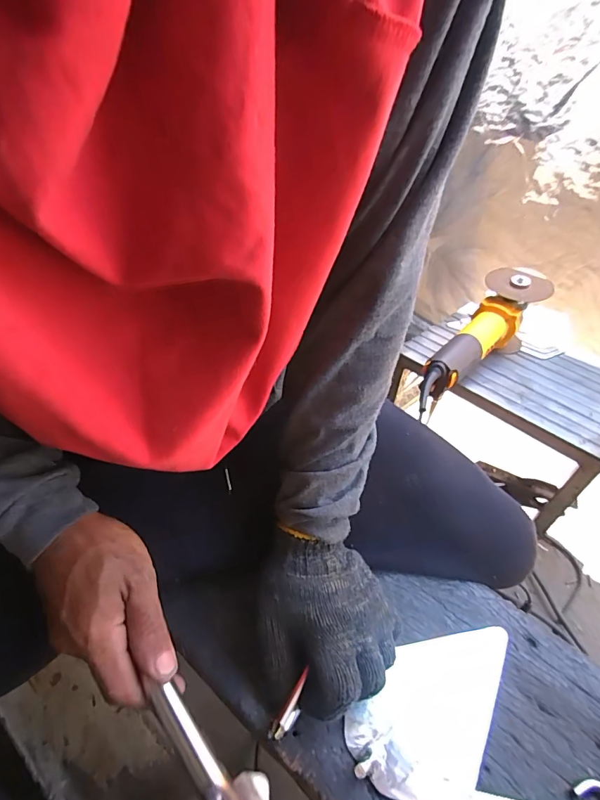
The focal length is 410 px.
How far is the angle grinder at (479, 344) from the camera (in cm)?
65.3
